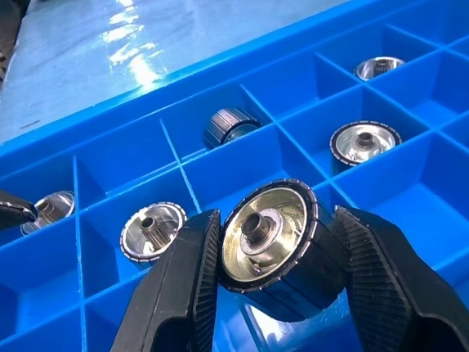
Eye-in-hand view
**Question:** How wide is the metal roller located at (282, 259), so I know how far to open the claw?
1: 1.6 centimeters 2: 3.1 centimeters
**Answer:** 2

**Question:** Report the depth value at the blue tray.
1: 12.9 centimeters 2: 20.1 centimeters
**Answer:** 1

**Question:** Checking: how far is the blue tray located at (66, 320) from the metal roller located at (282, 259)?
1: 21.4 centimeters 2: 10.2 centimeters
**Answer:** 2

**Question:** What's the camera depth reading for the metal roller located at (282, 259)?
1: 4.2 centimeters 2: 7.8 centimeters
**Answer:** 2

